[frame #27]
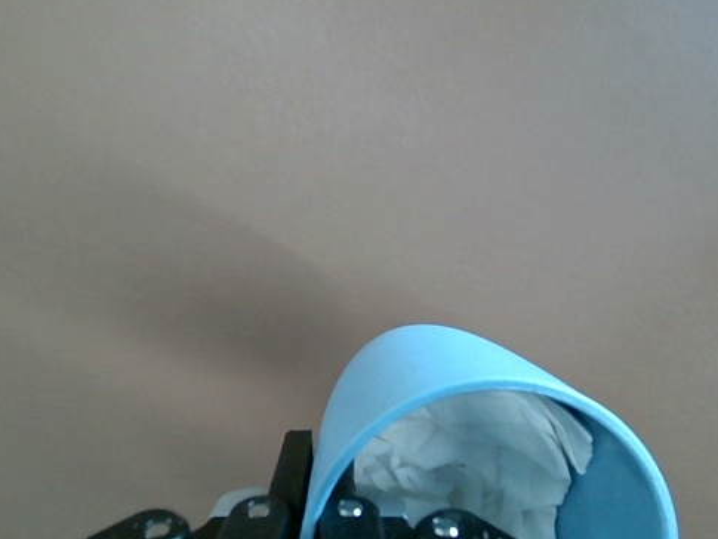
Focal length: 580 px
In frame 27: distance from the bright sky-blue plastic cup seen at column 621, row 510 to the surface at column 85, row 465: 25.7 cm
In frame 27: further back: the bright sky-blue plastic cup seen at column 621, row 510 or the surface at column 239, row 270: The surface at column 239, row 270
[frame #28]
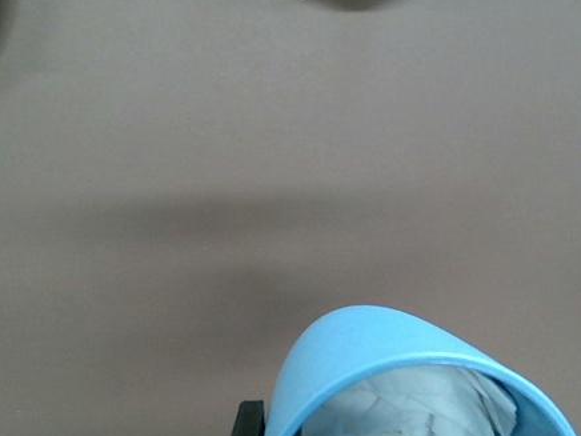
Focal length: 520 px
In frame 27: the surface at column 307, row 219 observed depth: 27.6 cm
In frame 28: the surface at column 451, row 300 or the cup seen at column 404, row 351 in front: The cup seen at column 404, row 351
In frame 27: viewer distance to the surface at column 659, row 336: 28.9 cm
